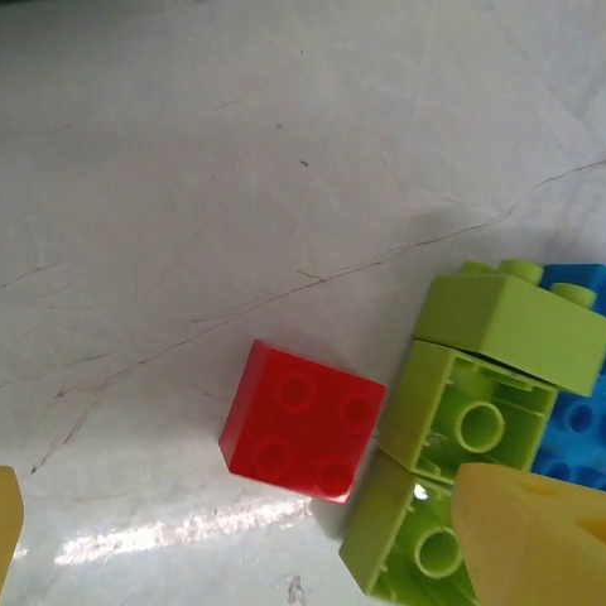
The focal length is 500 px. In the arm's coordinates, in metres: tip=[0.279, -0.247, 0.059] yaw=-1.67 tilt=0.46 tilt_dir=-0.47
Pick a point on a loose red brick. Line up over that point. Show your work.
Loose red brick: pixel (302, 421)
Spot straight below the gripper: (207, 432)
Offset right in the picture ~ 0.021 m
Offset up in the picture ~ 0.006 m
Picture right, in the arm's axes = (cos(yaw), sin(yaw)) = (cos(-1.67), sin(-1.67)) = (-0.099, -0.995)
Picture up, in the arm's axes = (-sin(yaw), cos(yaw)) = (0.995, -0.099)
Move = offset right * picture right + offset up * picture up = 0.021 * (-0.099, -0.995) + 0.006 * (0.995, -0.099) = (0.004, -0.021) m
New position = tip + move = (0.279, -0.247) + (0.004, -0.021) = (0.283, -0.268) m
Distance to move = sqrt(0.004**2 + (-0.021)**2) = 0.021 m
Lined up before the move (within 0.02 m)? 0.021 >= 0.02, so no
